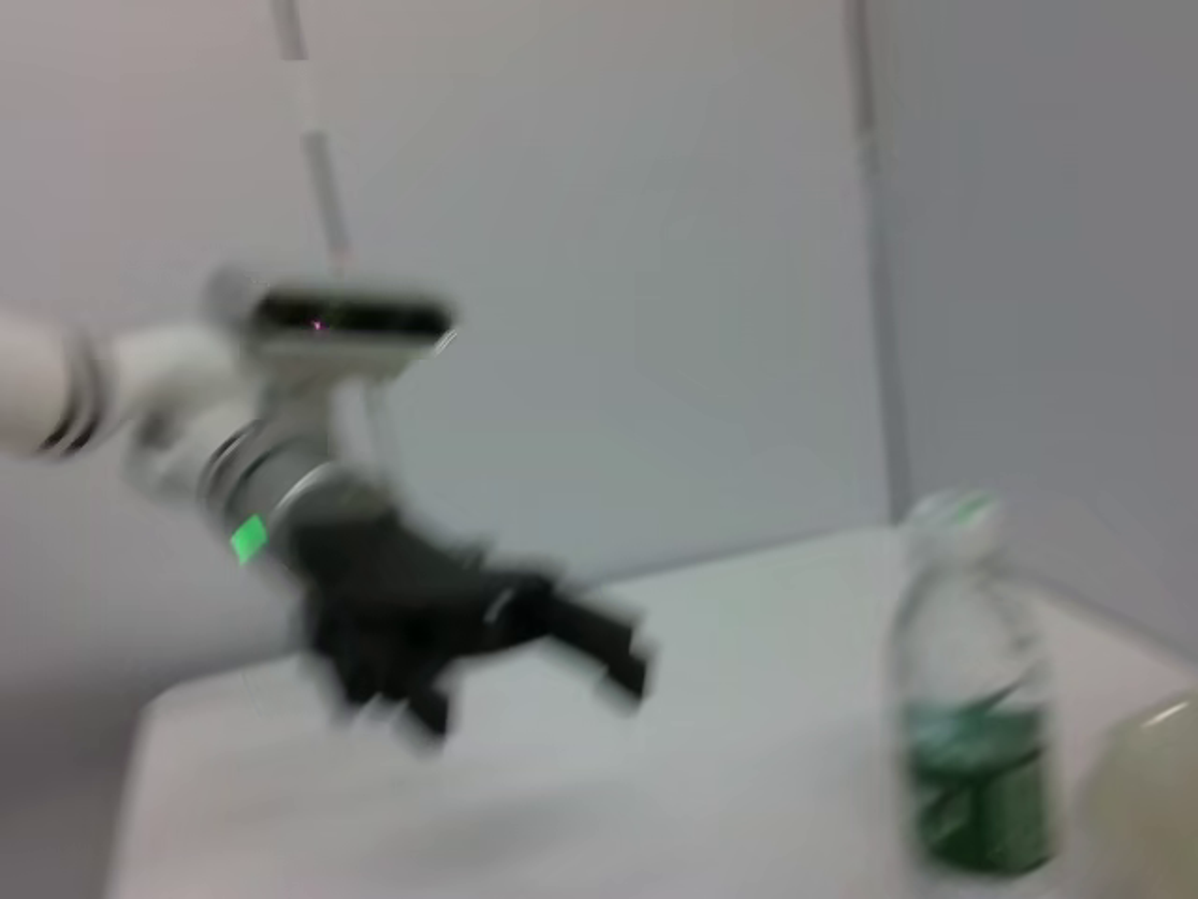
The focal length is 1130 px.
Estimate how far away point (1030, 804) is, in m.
0.442
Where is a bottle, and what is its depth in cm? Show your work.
Pixel: (970, 669)
Endpoints: (900, 701), (1047, 691)
Size in pixels = √((1047 − 900)² + (701 − 691)²) = 147 px
Real size ≈ 5.5 cm
Distance = focal length × real size ÷ size in pixels = 1130 × 5.5 ÷ 147 = 42.3 cm
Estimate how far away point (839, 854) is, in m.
0.523
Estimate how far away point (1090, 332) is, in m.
0.679
